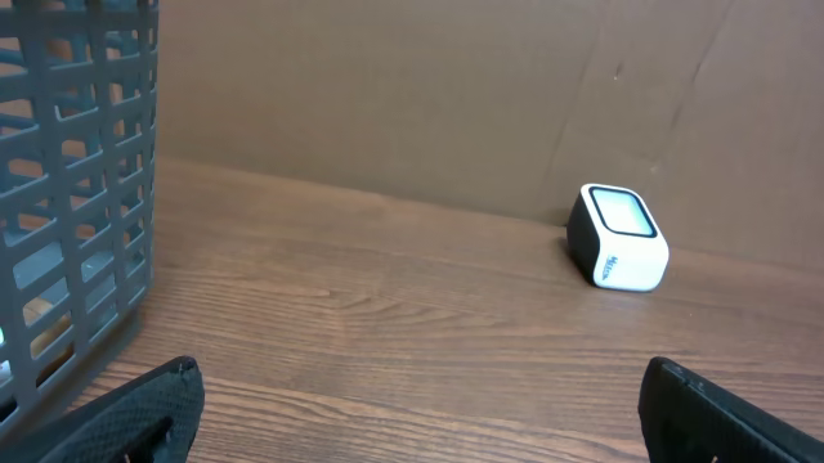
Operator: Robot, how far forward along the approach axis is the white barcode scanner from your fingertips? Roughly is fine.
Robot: 35 cm ahead.
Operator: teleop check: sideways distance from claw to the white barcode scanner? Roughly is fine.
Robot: About 23 cm to the right.
